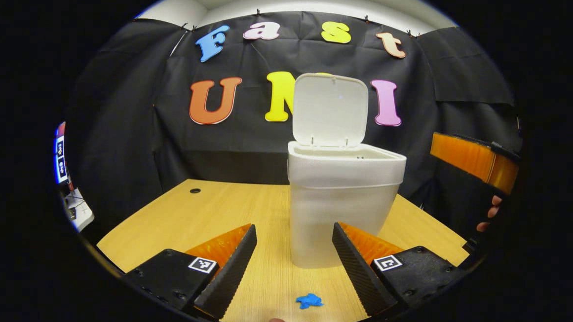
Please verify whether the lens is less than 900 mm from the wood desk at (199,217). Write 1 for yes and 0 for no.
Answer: 1
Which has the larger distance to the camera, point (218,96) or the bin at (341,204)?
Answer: point (218,96)
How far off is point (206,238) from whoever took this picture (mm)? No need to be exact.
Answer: approx. 324 mm
